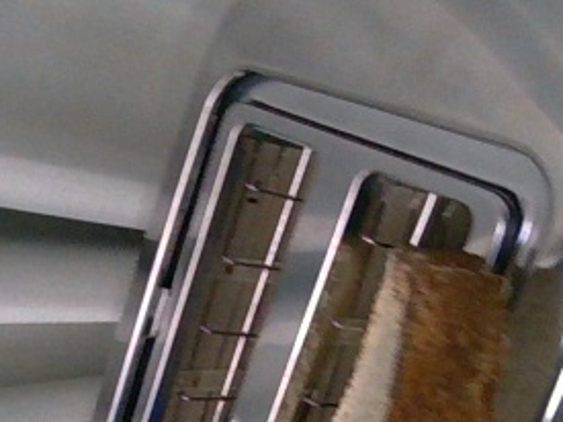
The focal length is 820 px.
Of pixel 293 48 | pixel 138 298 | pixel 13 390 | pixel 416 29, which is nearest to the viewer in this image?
pixel 416 29

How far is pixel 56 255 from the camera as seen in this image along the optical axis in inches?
12.91

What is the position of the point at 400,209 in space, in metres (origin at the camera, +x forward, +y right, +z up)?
(0.206, 0.029, 0.000)

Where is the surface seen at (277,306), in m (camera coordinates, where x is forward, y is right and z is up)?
(0.225, -0.001, -0.027)

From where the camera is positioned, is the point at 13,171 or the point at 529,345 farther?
the point at 13,171

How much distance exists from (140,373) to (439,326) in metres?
0.16

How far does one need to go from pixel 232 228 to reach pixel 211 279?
0.058 ft

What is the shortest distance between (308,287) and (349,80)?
0.06 metres

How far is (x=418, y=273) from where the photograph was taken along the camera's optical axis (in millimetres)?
136

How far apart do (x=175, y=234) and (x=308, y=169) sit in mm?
55

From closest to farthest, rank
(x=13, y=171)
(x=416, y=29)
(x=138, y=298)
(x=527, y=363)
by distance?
(x=527, y=363)
(x=416, y=29)
(x=138, y=298)
(x=13, y=171)

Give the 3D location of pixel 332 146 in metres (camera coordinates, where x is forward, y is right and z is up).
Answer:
(0.220, 0.013, 0.016)

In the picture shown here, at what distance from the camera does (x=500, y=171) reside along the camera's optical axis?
0.18 m

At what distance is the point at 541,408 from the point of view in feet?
0.56

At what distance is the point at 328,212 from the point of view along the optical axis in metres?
0.22

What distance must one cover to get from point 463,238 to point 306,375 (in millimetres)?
57

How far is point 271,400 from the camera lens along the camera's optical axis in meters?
0.22

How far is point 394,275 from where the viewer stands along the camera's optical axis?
0.14 metres

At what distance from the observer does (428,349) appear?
125mm

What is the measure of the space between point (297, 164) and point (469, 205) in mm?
59

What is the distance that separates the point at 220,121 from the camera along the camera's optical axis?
0.26m

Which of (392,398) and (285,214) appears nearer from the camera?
(392,398)

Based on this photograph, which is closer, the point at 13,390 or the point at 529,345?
the point at 529,345
